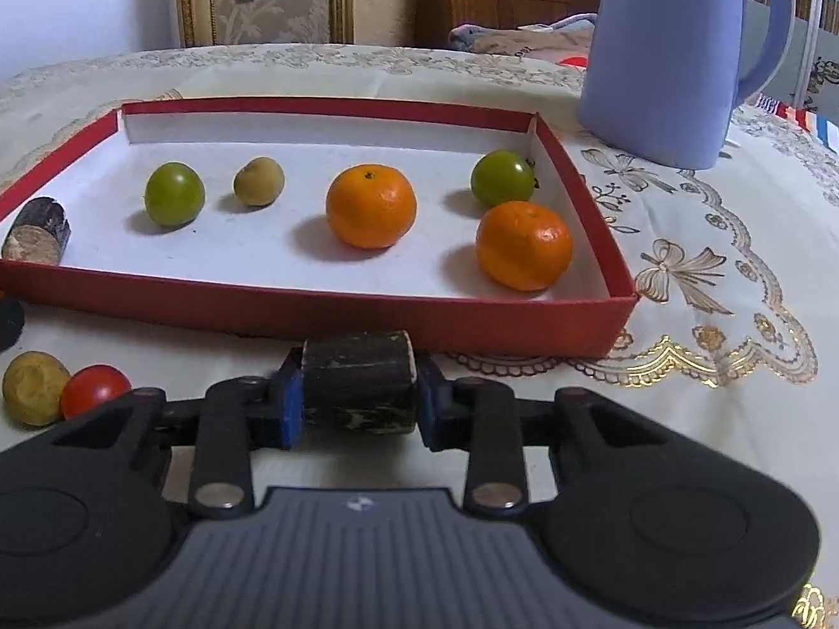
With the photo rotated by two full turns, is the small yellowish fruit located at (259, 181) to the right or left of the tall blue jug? Left
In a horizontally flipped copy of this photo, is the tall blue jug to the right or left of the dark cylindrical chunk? Left
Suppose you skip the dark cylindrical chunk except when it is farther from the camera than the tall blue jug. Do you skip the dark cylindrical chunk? Yes
